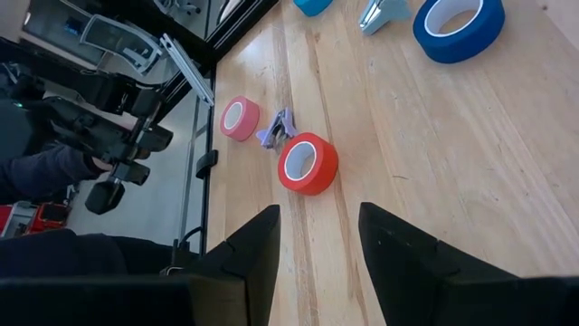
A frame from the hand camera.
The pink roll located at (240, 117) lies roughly 32.1cm from the fingertips.
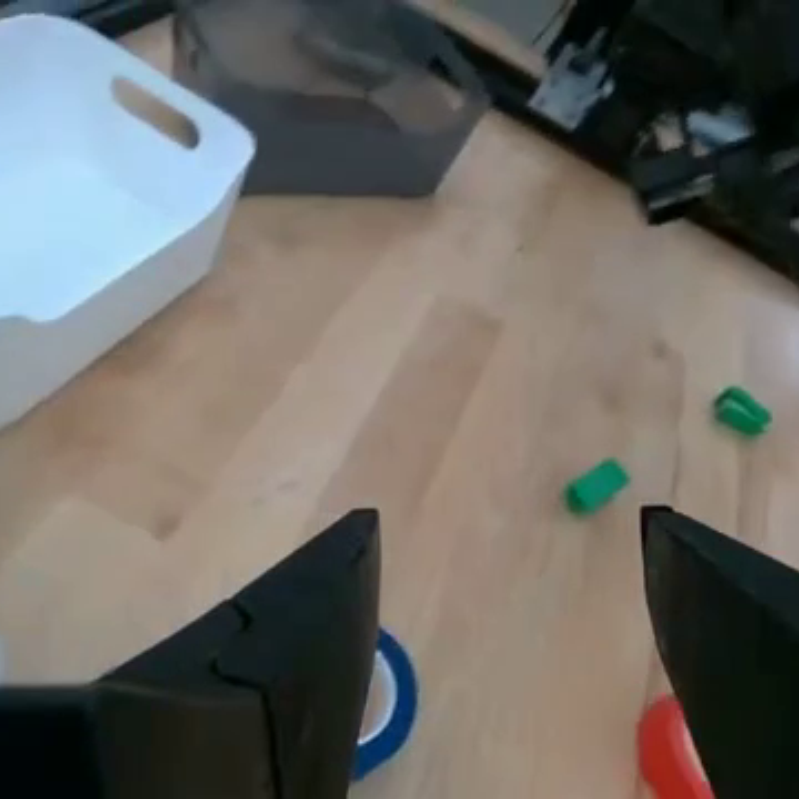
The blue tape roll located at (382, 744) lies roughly 19.3cm from the fingertips.
